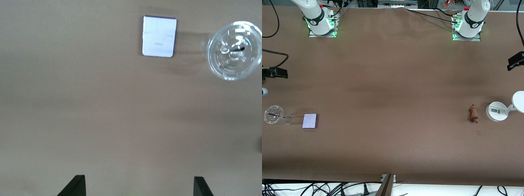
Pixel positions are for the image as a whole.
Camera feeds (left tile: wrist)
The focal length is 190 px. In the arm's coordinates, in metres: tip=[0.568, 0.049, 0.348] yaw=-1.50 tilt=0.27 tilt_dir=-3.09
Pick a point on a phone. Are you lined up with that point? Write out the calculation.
Phone: at (159, 37)
Going straight down, the gripper lands at: (148, 86)
Error right in the picture ≈ 0.027 m
Error up in the picture ≈ 0.121 m
Picture right, in the arm's axes = (cos(yaw), sin(yaw)) = (cos(-1.50), sin(-1.50)) = (0.071, -0.997)
Picture up, in the arm's axes = (-sin(yaw), cos(yaw)) = (0.997, 0.071)
Move = error right × picture right + error up × picture up = 0.027 × (0.071, -0.997) + 0.121 × (0.997, 0.071) = (0.123, -0.018) m
Goal = tip + move = (0.568, 0.049) + (0.123, -0.018) = (0.691, 0.031) m
Distance to move = √(0.123² + (-0.018)²) = 0.124 m
Lined up (within 0.02 m)? 0.124 ≥ 0.02, so no
